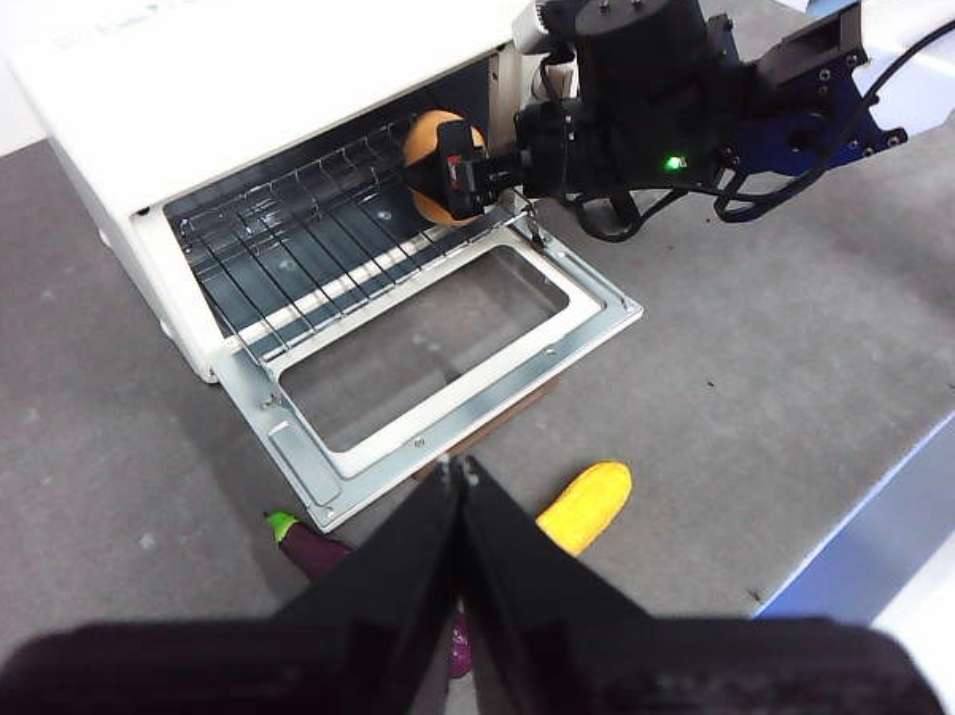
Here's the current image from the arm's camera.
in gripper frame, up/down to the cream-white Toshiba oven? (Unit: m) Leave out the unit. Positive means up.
+0.039

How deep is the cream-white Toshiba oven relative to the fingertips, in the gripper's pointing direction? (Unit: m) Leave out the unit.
0.358

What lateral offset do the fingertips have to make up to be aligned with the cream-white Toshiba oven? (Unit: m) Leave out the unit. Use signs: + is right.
-0.142

